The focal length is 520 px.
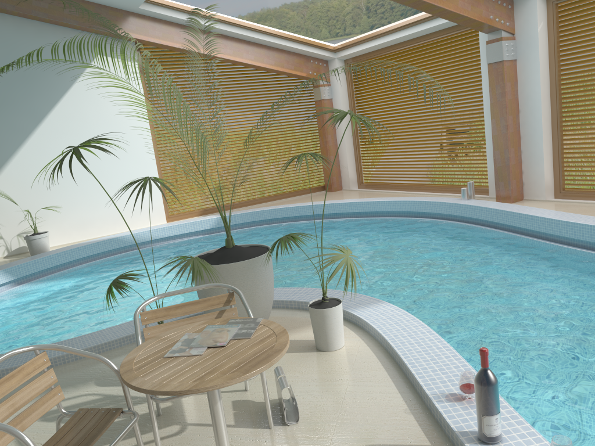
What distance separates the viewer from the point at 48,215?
9.59 meters

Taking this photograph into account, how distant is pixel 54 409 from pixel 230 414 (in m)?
1.24

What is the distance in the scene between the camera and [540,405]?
3.13 metres

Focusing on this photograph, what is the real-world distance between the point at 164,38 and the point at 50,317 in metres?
6.15

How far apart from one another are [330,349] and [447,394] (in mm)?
1058

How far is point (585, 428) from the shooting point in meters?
2.86

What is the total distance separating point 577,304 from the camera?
4.56 m

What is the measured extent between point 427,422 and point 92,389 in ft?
7.42

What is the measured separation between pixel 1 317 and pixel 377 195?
23.5ft

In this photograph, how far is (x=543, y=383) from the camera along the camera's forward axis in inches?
133

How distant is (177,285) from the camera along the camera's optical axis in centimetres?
690

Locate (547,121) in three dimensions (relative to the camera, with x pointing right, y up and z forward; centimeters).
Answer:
(380, 154, 782)

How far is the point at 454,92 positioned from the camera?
31.5 feet

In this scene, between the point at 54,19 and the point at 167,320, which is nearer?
the point at 167,320

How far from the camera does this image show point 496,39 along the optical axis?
307 inches

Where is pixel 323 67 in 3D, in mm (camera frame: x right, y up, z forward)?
(615, 3614, 11983)

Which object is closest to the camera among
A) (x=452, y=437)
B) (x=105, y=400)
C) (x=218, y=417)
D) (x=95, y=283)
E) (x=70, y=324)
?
(x=218, y=417)

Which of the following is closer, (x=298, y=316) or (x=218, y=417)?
(x=218, y=417)

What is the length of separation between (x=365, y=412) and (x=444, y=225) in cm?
604

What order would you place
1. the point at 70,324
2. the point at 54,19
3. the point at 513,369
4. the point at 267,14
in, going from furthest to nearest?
the point at 267,14 > the point at 54,19 > the point at 70,324 > the point at 513,369

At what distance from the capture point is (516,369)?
11.8ft

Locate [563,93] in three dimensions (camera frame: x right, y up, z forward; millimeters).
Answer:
(4055, 1976, 7842)

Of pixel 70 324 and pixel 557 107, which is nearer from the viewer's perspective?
pixel 70 324
